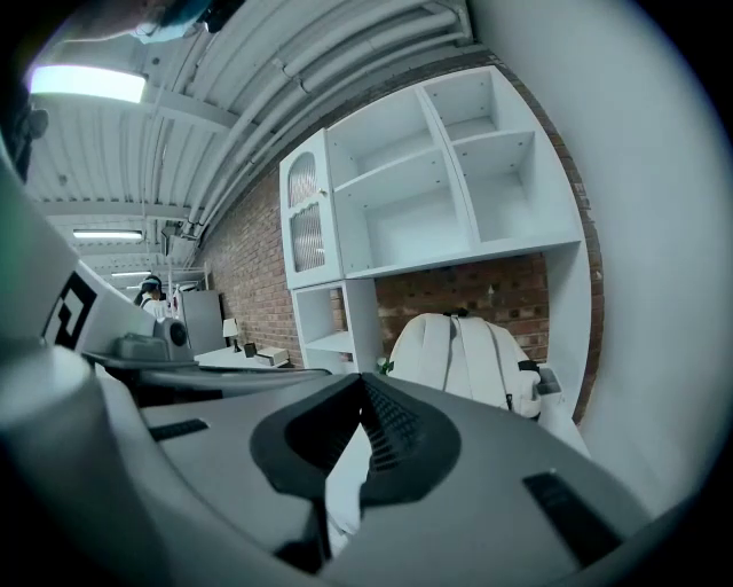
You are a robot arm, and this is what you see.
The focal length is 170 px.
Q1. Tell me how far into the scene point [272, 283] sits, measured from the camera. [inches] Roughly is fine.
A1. 53

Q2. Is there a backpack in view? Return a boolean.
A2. true

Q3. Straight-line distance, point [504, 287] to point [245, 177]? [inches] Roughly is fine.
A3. 93

